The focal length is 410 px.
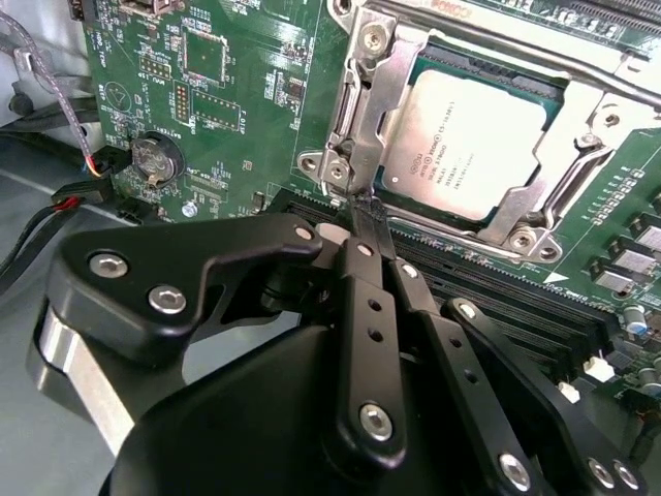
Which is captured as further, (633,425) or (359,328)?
(633,425)

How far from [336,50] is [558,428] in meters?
0.117

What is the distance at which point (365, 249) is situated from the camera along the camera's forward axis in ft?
0.406

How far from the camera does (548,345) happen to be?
6.73 inches

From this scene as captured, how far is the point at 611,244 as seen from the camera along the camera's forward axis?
138 mm

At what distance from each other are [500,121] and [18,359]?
18.1 centimetres

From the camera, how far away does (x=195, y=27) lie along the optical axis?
0.137 meters

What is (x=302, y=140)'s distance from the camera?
0.151 m

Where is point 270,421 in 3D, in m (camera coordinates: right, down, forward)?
(-0.009, 0.028, 0.064)

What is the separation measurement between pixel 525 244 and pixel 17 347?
0.188 meters

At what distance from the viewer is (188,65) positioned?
14.7 cm

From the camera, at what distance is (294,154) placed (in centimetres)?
15.6

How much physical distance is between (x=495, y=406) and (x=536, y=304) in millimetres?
95

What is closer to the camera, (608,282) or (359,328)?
(359,328)

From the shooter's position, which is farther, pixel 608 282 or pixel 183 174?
pixel 183 174

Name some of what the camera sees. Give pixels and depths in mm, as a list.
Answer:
- cpu cover (527,212): 136 mm
- thin metal locking lever (350,105): 132 mm
- round coin battery (156,157): 171 mm
- green motherboard (239,115): 153 mm

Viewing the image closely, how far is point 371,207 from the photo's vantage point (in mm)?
149

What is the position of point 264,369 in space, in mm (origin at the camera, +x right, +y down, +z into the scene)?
(-11, 22, 73)
